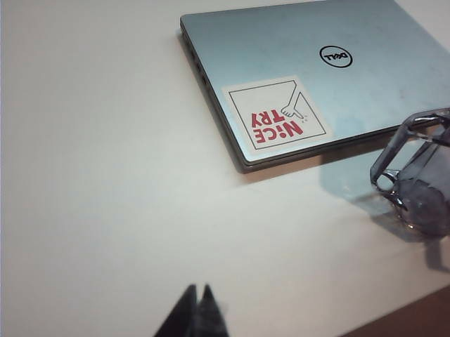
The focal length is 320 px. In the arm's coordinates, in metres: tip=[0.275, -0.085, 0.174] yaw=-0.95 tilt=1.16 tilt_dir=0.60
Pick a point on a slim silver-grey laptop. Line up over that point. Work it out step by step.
Slim silver-grey laptop: at (306, 78)
Where the gripper would land: below the image
Gap right in the image ≈ 0.098 m
Gap up in the image ≈ 0.271 m
Image right, in the arm's axes = (cos(yaw), sin(yaw)) = (cos(-0.95), sin(-0.95)) = (0.582, -0.813)
Image up, in the arm's axes = (-sin(yaw), cos(yaw)) = (0.813, 0.582)
Move = gap right × image right + gap up × image up = 0.098 × (0.582, -0.813) + 0.271 × (0.813, 0.582) = (0.277, 0.078) m
Goal = tip + move = (0.275, -0.085) + (0.277, 0.078) = (0.552, -0.007) m
Length of the move = √(0.277² + 0.078²) = 0.288 m
Lined up before the move (within 0.02 m)? 0.288 ≥ 0.02, so no
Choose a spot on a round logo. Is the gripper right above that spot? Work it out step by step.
Round logo: at (333, 55)
Where the gripper would land: below the image
Gap right in the image ≈ 0.135 m
Gap up in the image ≈ 0.316 m
Image right, in the arm's axes = (cos(yaw), sin(yaw)) = (cos(-0.95), sin(-0.95)) = (0.582, -0.813)
Image up, in the arm's axes = (-sin(yaw), cos(yaw)) = (0.813, 0.582)
Move = gap right × image right + gap up × image up = 0.135 × (0.582, -0.813) + 0.316 × (0.813, 0.582) = (0.335, 0.074) m
Goal = tip + move = (0.275, -0.085) + (0.335, 0.074) = (0.610, -0.011) m
Length of the move = √(0.335² + 0.074²) = 0.343 m
Lined up (within 0.02 m)? 0.343 ≥ 0.02, so no
